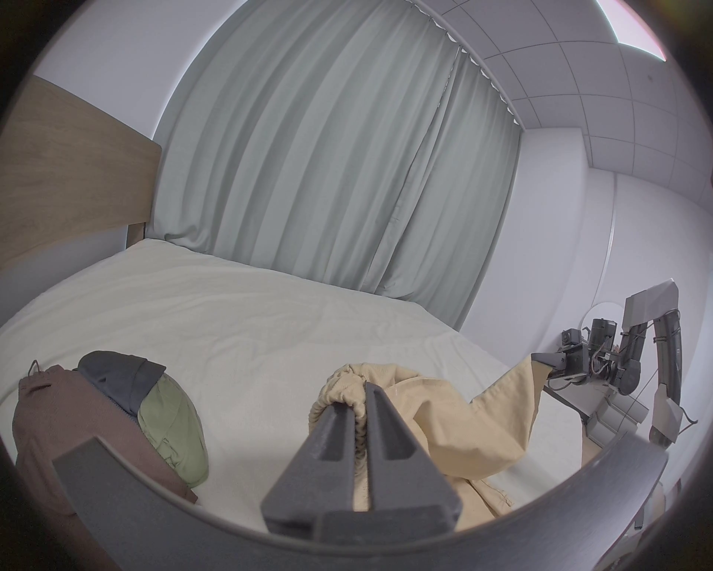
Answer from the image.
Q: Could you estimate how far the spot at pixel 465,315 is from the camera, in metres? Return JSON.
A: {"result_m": 1.974}
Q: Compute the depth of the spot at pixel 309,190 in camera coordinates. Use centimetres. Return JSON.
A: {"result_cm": 100.5}
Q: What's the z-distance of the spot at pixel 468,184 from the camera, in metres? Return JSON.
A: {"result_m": 1.420}
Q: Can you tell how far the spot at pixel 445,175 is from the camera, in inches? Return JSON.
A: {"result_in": 51.0}
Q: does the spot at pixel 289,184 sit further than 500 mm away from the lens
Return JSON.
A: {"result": true}
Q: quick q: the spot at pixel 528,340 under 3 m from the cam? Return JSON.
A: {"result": true}
